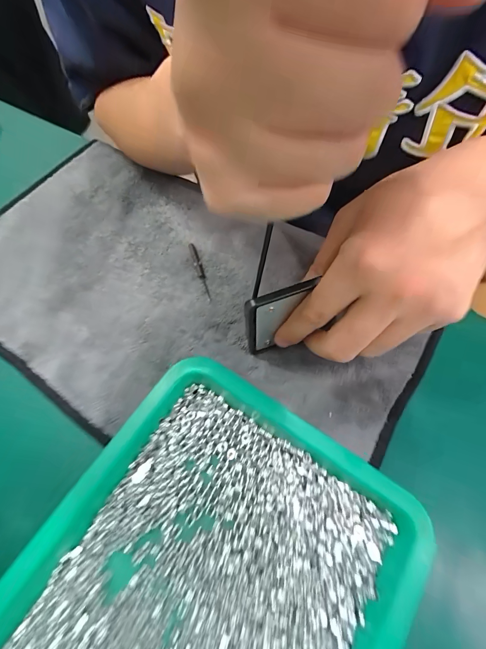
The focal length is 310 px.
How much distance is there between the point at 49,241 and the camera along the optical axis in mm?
273

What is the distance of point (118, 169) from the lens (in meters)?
0.307

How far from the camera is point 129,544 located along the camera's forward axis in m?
0.178

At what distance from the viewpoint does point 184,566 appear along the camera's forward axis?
174 mm

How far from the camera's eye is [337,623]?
15.6 cm

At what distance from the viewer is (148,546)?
17.7 centimetres

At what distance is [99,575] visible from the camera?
173 millimetres

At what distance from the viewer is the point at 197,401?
207 millimetres

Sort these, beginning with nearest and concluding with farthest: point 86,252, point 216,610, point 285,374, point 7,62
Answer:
point 216,610 → point 285,374 → point 86,252 → point 7,62

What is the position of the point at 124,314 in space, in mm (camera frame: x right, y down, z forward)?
(-94, -8, 244)

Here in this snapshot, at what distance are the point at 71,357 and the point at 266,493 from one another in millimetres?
168

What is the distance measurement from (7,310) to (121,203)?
0.440ft

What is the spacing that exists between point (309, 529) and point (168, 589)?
0.084 metres

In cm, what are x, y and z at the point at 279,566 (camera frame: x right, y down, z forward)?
(2.0, 13.3, 17.0)

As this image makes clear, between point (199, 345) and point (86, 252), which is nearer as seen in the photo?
point (199, 345)

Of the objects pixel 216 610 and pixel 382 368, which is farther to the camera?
pixel 382 368

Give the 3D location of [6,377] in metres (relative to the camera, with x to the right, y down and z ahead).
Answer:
(-0.215, 0.048, 0.281)

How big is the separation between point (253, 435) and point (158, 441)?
61 millimetres

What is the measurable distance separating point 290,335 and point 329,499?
9.9 cm

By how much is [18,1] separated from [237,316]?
0.906 metres

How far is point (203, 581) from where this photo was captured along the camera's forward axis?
170 mm

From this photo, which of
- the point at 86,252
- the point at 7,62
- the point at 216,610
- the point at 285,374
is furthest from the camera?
the point at 7,62

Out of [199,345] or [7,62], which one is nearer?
[199,345]
